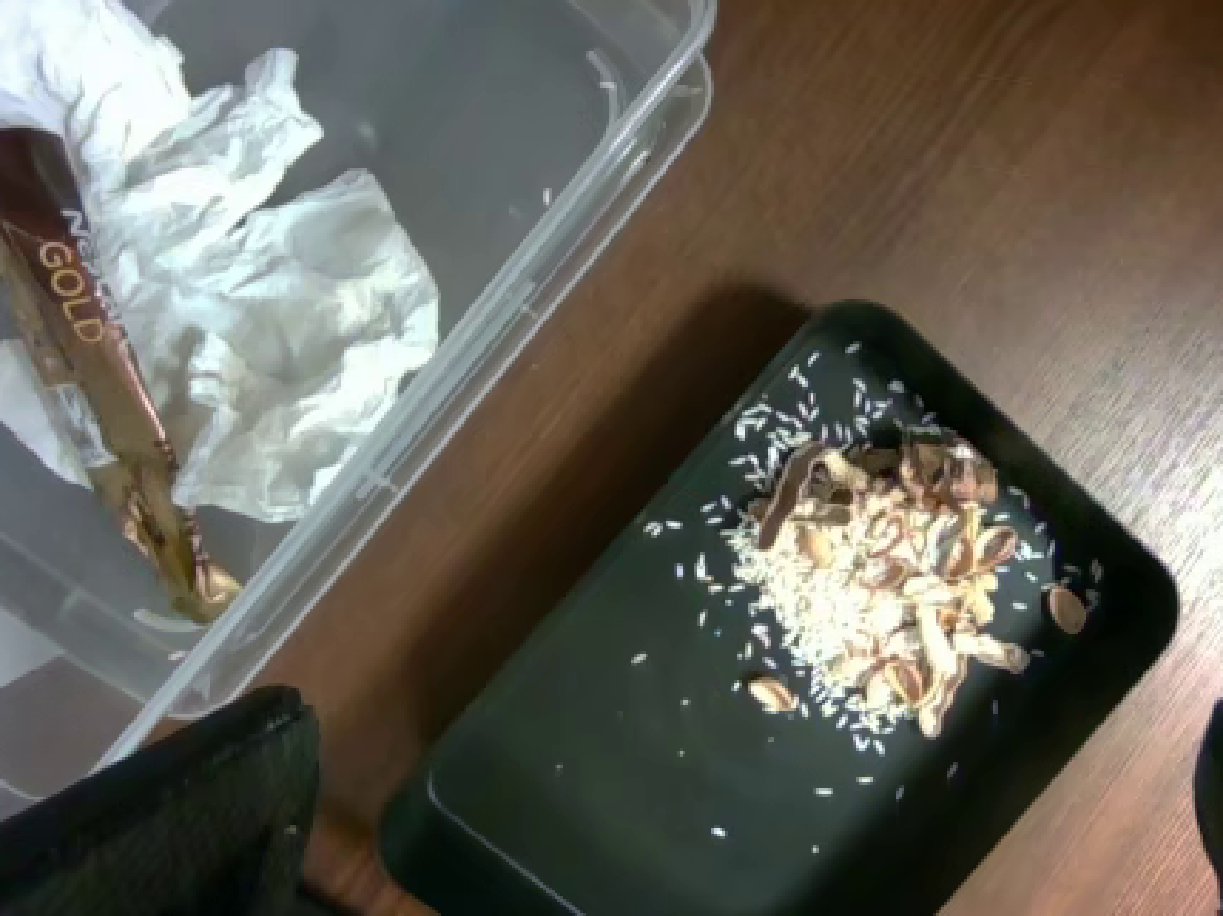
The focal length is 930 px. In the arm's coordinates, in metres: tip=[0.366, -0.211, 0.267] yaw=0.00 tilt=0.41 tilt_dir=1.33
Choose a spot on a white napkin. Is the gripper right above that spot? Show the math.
White napkin: at (277, 300)
Going straight down, the gripper lands at: (684, 471)
Offset right in the picture: about -0.144 m
Offset up in the picture: about 0.064 m
Picture right, in the arm's axes = (cos(yaw), sin(yaw)) = (cos(0.00), sin(0.00)) = (1.000, 0.000)
Picture up, in the arm's axes = (-sin(yaw), cos(yaw)) = (0.000, 1.000)
Move = offset right * picture right + offset up * picture up = -0.144 * (1.000, 0.000) + 0.064 * (0.000, 1.000) = (-0.144, 0.064) m
Goal = tip + move = (0.366, -0.211) + (-0.144, 0.064) = (0.222, -0.147) m
Length of the move = sqrt((-0.144)^2 + 0.064^2) = 0.158 m
Lined up (within 0.02 m)? 0.158 >= 0.02, so no
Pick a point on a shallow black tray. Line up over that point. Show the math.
Shallow black tray: at (578, 783)
Going straight down, the gripper lands at: (684, 471)
Offset right in the picture: about -0.042 m
Offset up in the picture: about -0.126 m
Picture right, in the arm's axes = (cos(yaw), sin(yaw)) = (cos(0.00), sin(0.00)) = (1.000, 0.000)
Picture up, in the arm's axes = (-sin(yaw), cos(yaw)) = (0.000, 1.000)
Move = offset right * picture right + offset up * picture up = -0.042 * (1.000, 0.000) + (-0.126) * (0.000, 1.000) = (-0.042, -0.126) m
Goal = tip + move = (0.366, -0.211) + (-0.042, -0.126) = (0.324, -0.337) m
Length of the move = sqrt((-0.042)^2 + (-0.126)^2) = 0.133 m
Lined up before the move (within 0.02 m)? 0.133 >= 0.02, so no
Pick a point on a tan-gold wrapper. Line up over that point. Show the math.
Tan-gold wrapper: at (9, 177)
Going straight down, the gripper lands at: (684, 471)
Offset right in the picture: about -0.206 m
Offset up in the picture: about 0.097 m
Picture right, in the arm's axes = (cos(yaw), sin(yaw)) = (cos(0.00), sin(0.00)) = (1.000, 0.000)
Picture up, in the arm's axes = (-sin(yaw), cos(yaw)) = (0.000, 1.000)
Move = offset right * picture right + offset up * picture up = -0.206 * (1.000, 0.000) + 0.097 * (0.000, 1.000) = (-0.206, 0.097) m
Goal = tip + move = (0.366, -0.211) + (-0.206, 0.097) = (0.160, -0.114) m
Length of the move = sqrt((-0.206)^2 + 0.097^2) = 0.228 m
Lined up before the move (within 0.02 m)? 0.228 >= 0.02, so no
